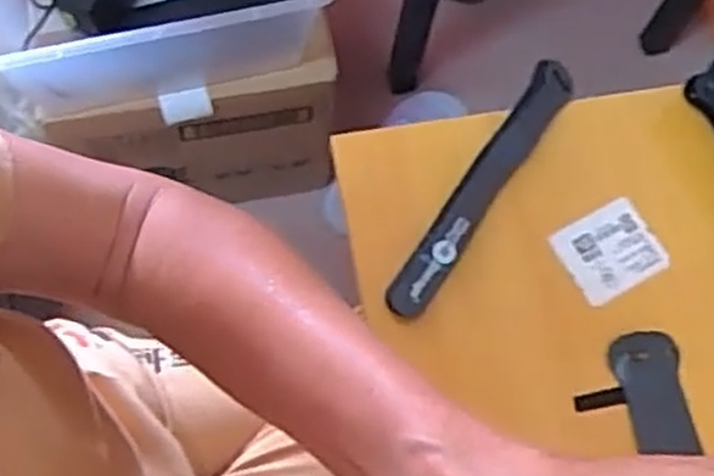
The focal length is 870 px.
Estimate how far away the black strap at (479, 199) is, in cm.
52.5
